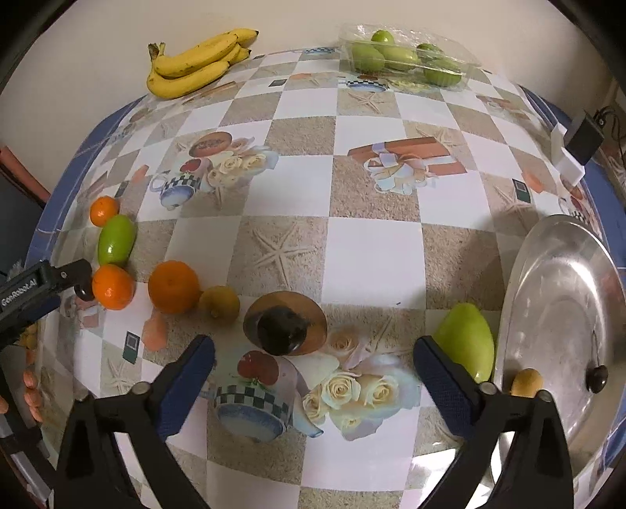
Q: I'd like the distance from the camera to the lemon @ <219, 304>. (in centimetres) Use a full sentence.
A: Measured from the camera, the lemon @ <219, 304> is 13.3 cm away.
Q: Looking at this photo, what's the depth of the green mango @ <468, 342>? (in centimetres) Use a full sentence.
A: Along the camera's viewing axis, the green mango @ <468, 342> is 9.6 cm out.
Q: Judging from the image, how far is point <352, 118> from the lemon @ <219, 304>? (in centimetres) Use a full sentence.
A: A string stretched from point <352, 118> to the lemon @ <219, 304> would measure 20.5 cm.
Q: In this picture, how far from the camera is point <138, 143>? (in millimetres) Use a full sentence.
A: The distance between the lens and point <138, 143> is 255 mm.
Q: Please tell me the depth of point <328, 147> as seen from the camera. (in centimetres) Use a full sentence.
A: From the viewpoint of this photo, point <328, 147> is 19.0 cm away.
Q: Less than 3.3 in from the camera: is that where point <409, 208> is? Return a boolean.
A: False
